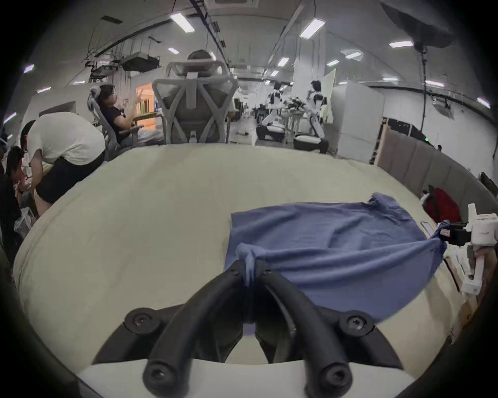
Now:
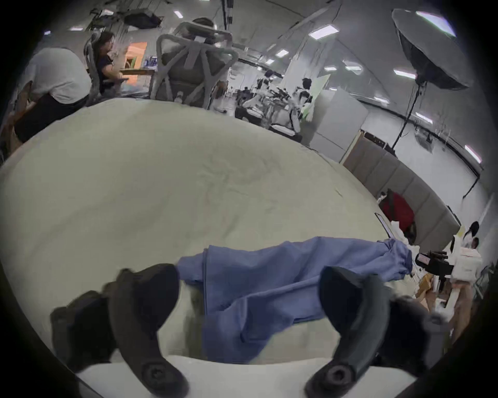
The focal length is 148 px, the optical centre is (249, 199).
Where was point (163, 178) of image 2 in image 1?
[177, 264]
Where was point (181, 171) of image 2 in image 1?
[196, 250]
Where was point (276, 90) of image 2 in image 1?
[289, 101]
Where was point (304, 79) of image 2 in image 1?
[313, 82]
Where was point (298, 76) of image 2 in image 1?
[306, 80]
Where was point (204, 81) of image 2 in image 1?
[213, 115]
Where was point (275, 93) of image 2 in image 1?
[290, 104]
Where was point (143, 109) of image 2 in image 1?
[158, 159]
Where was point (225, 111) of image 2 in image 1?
[246, 133]
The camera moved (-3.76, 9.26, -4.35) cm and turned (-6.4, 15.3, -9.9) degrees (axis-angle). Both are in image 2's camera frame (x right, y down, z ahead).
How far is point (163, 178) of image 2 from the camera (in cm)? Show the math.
Match in image 1: (177, 264)
Lens distortion: too large to triangulate
Depth ≈ 21.8 cm
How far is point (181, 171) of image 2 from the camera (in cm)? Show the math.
Match in image 1: (196, 250)
Lens distortion: too large to triangulate
Depth ≈ 25.1 cm
